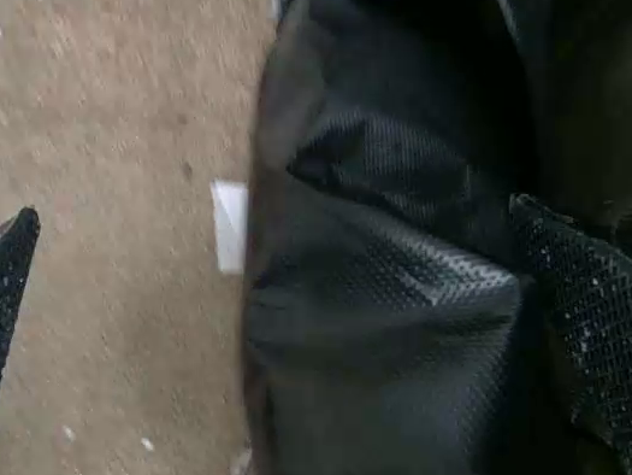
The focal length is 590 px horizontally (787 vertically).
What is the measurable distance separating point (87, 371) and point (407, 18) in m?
0.31

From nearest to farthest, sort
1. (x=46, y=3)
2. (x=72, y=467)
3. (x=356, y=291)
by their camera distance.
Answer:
(x=356, y=291), (x=72, y=467), (x=46, y=3)

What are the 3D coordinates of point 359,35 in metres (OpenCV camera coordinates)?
(0.009, -0.033, 0.129)

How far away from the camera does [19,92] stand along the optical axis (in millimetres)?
408

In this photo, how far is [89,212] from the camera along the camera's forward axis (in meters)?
0.40

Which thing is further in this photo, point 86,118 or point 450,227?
point 86,118

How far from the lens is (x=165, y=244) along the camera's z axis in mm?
405

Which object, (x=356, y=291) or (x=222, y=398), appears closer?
(x=356, y=291)

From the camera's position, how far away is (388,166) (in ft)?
0.40

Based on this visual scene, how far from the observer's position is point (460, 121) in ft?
0.42

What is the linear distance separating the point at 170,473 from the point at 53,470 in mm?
71

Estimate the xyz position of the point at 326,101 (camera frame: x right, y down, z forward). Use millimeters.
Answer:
(2, -21, 123)

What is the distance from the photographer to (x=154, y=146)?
16.69 inches

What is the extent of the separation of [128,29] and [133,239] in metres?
0.14

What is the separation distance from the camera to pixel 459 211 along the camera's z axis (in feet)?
0.40

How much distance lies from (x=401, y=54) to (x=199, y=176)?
31.5cm

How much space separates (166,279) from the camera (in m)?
0.40
